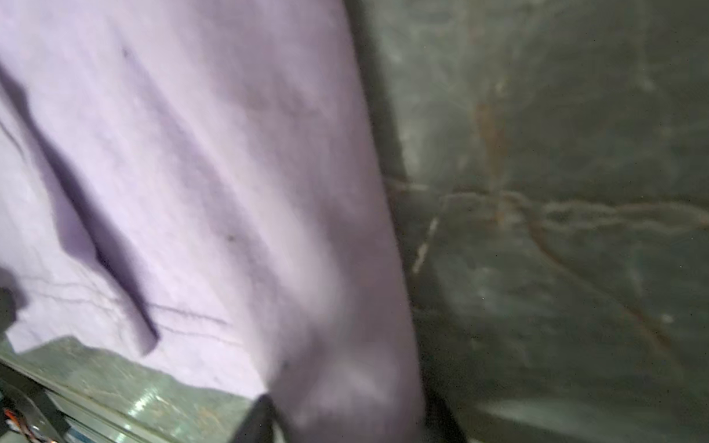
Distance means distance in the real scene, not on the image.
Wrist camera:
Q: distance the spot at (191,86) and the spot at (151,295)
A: The distance is about 7.6 centimetres.
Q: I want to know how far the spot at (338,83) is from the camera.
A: Somewhere near 5.9 centimetres.
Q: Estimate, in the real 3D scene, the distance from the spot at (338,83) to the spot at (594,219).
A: Around 4.3 centimetres, point to point.
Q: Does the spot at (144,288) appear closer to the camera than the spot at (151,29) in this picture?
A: nope
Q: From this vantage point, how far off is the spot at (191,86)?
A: It's roughly 6.1 centimetres from the lens.
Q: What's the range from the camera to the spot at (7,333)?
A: I'd say 18.1 centimetres.
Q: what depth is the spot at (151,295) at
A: Close to 11.5 centimetres.
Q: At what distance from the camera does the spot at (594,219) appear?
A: The depth is 5.8 centimetres.
